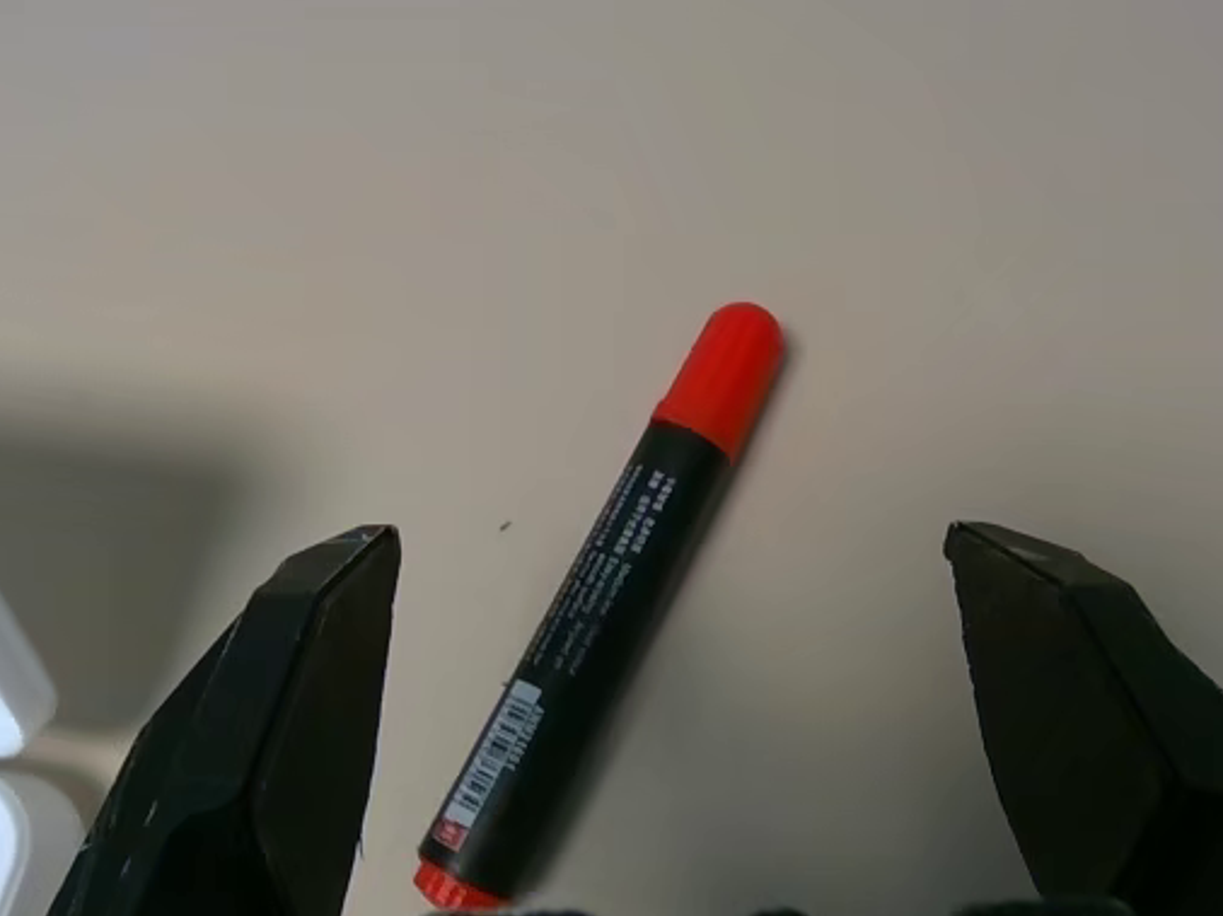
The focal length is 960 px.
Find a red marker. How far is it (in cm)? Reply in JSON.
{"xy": [482, 844], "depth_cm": 15.3}
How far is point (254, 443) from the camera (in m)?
0.20
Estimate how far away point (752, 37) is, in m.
0.23
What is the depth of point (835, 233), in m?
0.20
